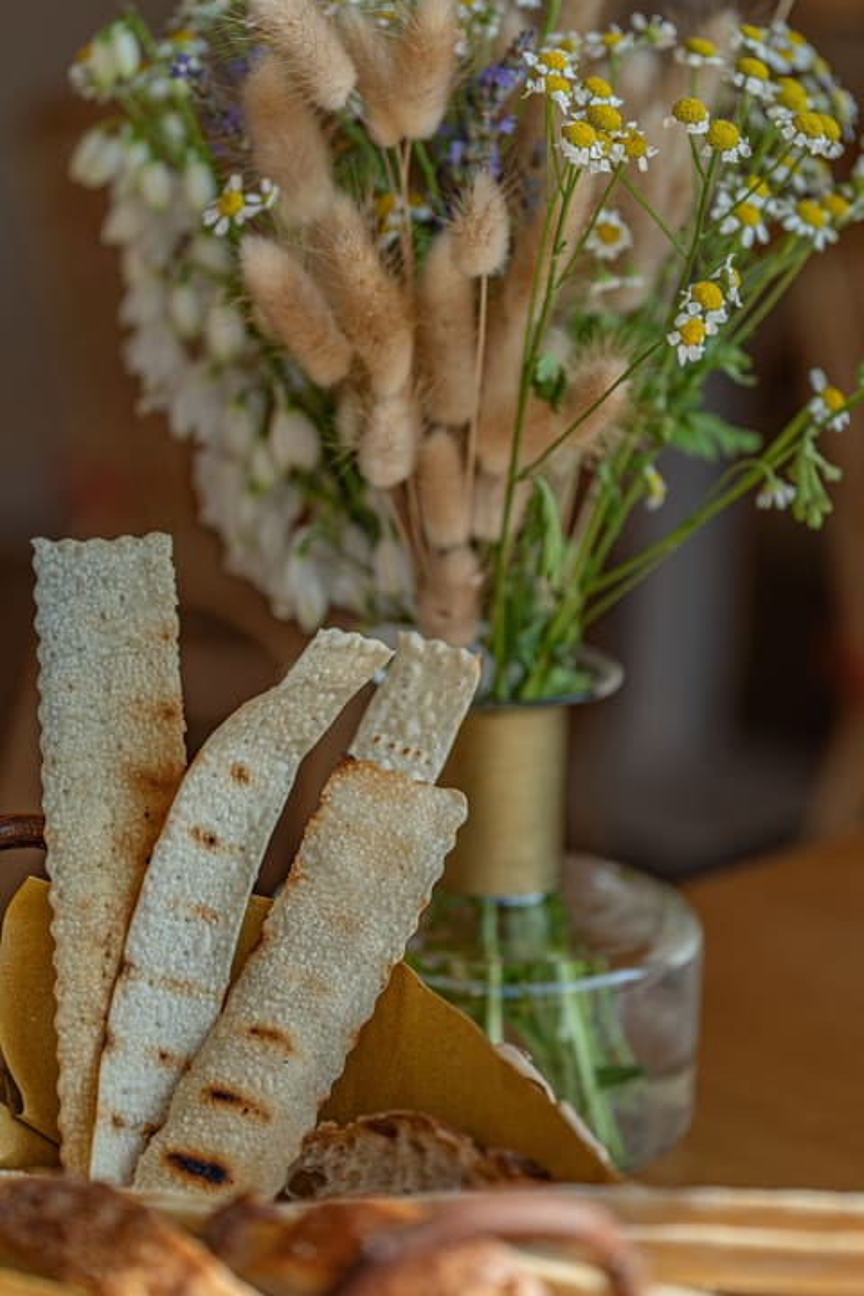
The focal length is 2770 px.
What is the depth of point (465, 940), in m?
0.83
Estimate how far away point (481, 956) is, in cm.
81.9
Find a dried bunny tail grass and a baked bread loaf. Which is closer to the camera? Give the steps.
Dried bunny tail grass: at (366, 297), depth ~ 72.0 cm
Baked bread loaf: at (398, 1160), depth ~ 61.8 cm
Comparison: 61.8 < 72.0
Closer to the camera: baked bread loaf
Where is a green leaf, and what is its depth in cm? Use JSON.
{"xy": [711, 436], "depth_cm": 89.9}
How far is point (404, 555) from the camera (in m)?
0.81
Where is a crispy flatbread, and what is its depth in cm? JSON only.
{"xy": [99, 773], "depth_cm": 64.8}
